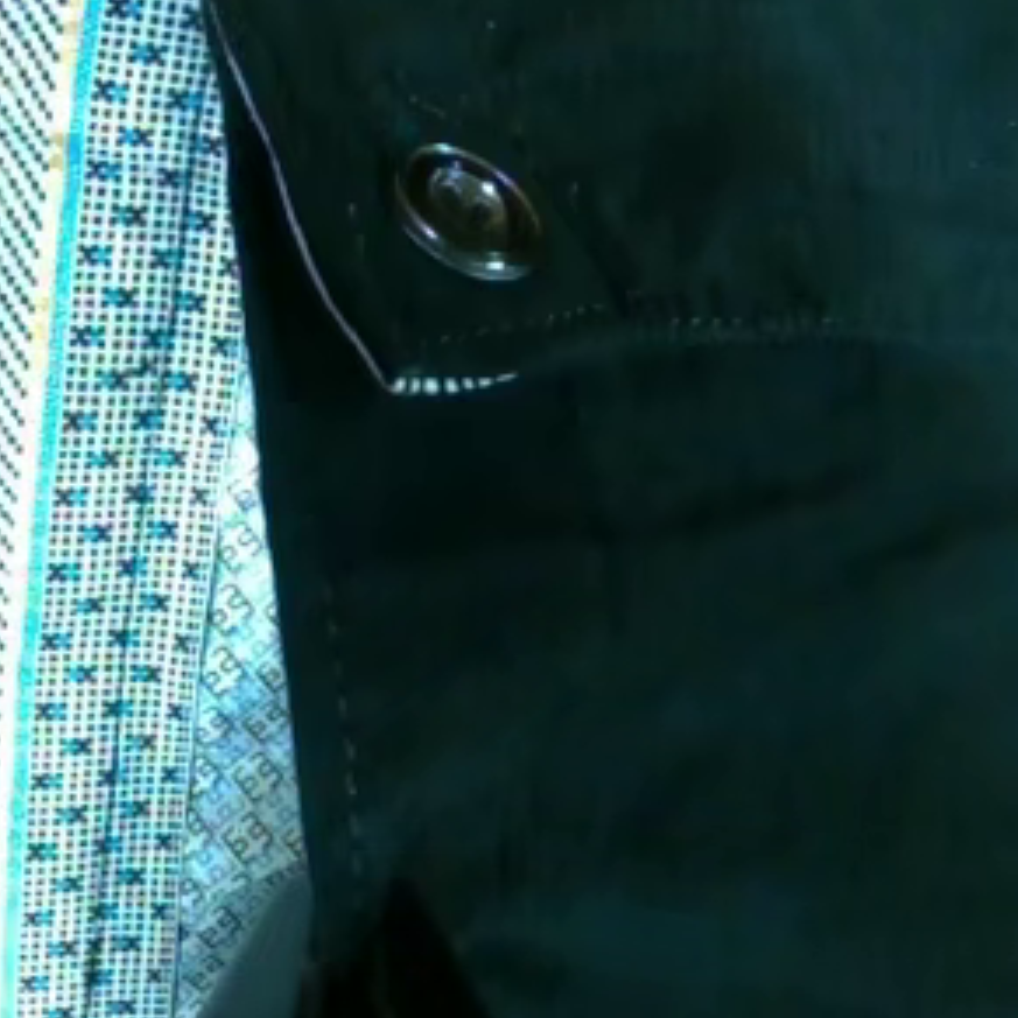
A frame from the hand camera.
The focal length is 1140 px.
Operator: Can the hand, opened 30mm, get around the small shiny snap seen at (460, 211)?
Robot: Yes
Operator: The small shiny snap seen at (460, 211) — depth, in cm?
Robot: Approximately 16.6cm.
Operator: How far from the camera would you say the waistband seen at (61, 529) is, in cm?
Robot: Maybe 15.0cm.
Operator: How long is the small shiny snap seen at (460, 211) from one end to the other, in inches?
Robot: Best guess, 1.0in.
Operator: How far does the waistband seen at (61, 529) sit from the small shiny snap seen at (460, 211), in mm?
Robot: About 73mm, straight-line.
